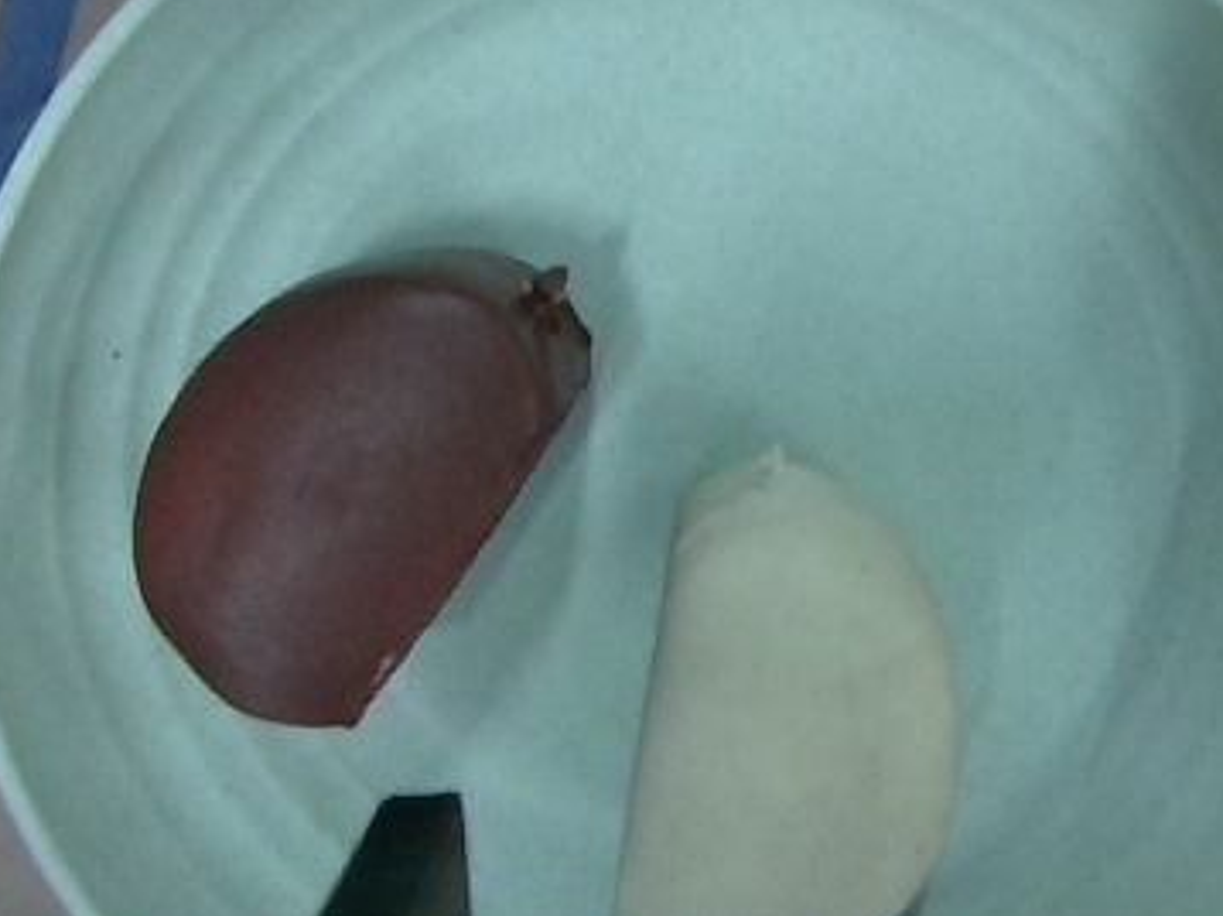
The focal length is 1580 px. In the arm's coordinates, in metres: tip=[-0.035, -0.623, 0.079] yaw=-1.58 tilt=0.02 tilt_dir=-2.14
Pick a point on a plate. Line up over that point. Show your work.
Plate: at (930, 182)
Spot straight below the gripper: (910, 682)
Offset right in the picture ≈ 0.005 m
Offset up in the picture ≈ 0.061 m
Picture right, in the arm's axes = (cos(yaw), sin(yaw)) = (cos(-1.58), sin(-1.58)) = (-0.009, -1.000)
Picture up, in the arm's axes = (-sin(yaw), cos(yaw)) = (1.000, -0.009)
Move = offset right * picture right + offset up * picture up = 0.005 * (-0.009, -1.000) + 0.061 * (1.000, -0.009) = (0.061, -0.006) m
New position = tip + move = (-0.035, -0.623) + (0.061, -0.006) = (0.026, -0.629) m
Distance to move = sqrt(0.061^2 + (-0.006)^2) = 0.061 m
Lined up already (within 0.02 m)? 0.061 >= 0.02, so no
